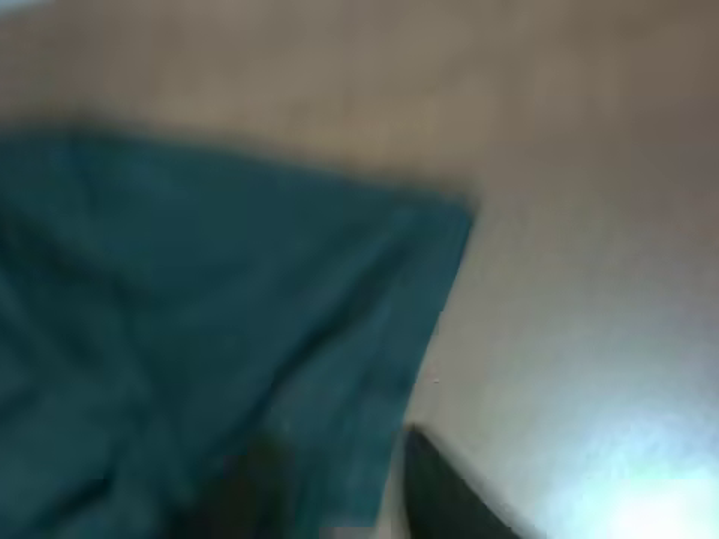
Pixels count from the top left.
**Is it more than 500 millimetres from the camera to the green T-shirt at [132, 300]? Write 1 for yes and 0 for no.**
0

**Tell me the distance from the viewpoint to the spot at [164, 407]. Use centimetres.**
around 28.0 centimetres

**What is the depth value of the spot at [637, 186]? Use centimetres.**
around 26.0 centimetres

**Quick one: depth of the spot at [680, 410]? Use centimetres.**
around 26.4 centimetres

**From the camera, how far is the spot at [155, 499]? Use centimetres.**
around 28.4 centimetres

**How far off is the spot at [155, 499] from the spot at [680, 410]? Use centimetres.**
around 30.0 centimetres

